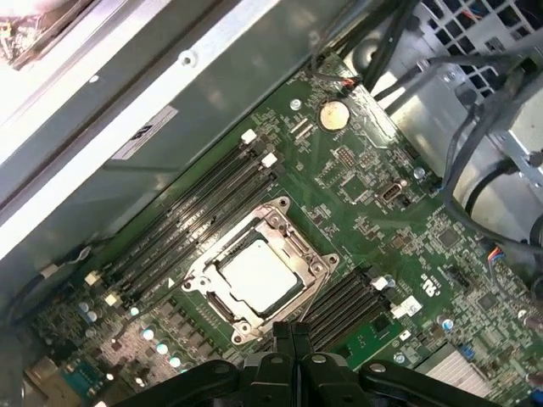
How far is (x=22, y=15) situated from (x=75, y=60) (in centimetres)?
4.3

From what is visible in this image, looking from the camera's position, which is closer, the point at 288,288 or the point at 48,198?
the point at 48,198

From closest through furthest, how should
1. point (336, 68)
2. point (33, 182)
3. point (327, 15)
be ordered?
point (33, 182)
point (327, 15)
point (336, 68)

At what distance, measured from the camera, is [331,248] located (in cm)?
24.7

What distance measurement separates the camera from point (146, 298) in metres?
0.251

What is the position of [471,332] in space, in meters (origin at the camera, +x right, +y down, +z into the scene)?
(0.154, 0.096, 0.254)

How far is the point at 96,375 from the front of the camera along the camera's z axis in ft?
0.842

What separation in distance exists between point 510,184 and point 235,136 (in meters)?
0.212

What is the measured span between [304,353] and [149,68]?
4.15 inches

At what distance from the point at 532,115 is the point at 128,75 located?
0.575 feet

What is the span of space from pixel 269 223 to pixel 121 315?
4.80 inches

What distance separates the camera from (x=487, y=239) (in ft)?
0.805

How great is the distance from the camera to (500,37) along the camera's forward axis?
0.193m

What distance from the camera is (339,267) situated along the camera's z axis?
0.249 m

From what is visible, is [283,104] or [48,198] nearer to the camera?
[48,198]

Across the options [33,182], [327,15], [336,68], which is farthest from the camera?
[336,68]

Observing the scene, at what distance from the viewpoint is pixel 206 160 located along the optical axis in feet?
0.793

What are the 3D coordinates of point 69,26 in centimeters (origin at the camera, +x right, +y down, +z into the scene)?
(-15.2, -13.7, 25.2)

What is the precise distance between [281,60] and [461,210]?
0.534ft

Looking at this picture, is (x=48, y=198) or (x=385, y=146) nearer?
(x=48, y=198)

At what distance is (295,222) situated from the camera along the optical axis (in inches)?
9.66

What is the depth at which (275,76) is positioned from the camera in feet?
0.696

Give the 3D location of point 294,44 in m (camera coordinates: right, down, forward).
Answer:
(0.014, -0.088, 0.180)
